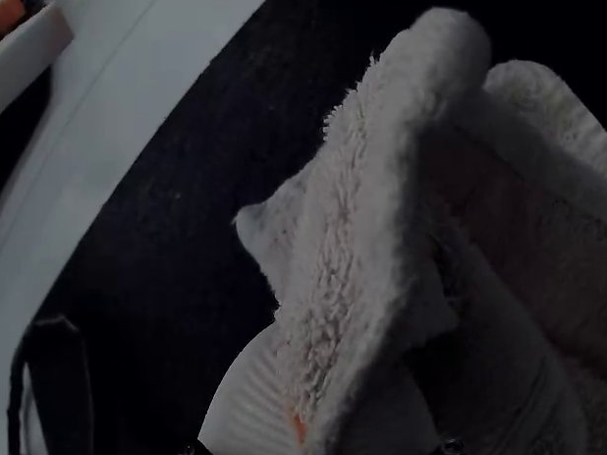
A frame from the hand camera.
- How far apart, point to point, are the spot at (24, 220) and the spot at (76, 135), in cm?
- approx 12.3 centimeters
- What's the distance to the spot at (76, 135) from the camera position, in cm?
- Depth: 46.7 centimeters.
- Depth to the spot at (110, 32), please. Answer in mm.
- I'd say 498 millimeters.
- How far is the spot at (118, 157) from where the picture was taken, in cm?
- 38.8 centimeters or so.
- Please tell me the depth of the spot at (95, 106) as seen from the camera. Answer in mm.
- I'd say 453 millimeters.
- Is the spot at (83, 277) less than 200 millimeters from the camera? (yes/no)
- No.
